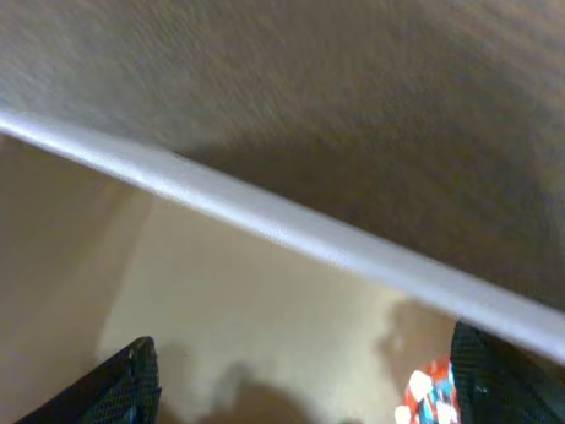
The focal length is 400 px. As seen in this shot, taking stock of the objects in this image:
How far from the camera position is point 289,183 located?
163 millimetres

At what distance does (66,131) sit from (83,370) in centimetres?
10.4

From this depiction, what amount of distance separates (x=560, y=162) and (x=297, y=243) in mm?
109

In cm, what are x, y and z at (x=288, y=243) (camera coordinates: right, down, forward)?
(0.3, 1.3, 16.2)

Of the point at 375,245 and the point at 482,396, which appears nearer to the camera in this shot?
the point at 482,396

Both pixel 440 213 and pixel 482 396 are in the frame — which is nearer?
pixel 482 396

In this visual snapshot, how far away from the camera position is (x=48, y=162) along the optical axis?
0.169m

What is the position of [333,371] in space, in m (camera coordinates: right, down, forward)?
(0.022, 0.067, 0.166)

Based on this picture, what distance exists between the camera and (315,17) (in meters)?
0.158

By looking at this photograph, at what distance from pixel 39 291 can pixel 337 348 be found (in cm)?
13.1

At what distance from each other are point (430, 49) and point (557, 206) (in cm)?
8.0

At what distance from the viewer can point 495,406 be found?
0.074m

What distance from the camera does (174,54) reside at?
16.3cm

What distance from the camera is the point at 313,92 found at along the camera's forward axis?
16.0 cm

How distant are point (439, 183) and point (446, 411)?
0.094 metres

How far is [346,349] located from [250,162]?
0.287 feet

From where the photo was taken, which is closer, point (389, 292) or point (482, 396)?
point (482, 396)

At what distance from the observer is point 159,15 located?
16.2cm

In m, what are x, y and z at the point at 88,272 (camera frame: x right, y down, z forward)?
(-0.083, 0.026, 0.171)

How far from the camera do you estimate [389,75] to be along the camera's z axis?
0.518 feet

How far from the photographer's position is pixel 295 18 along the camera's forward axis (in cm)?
15.9
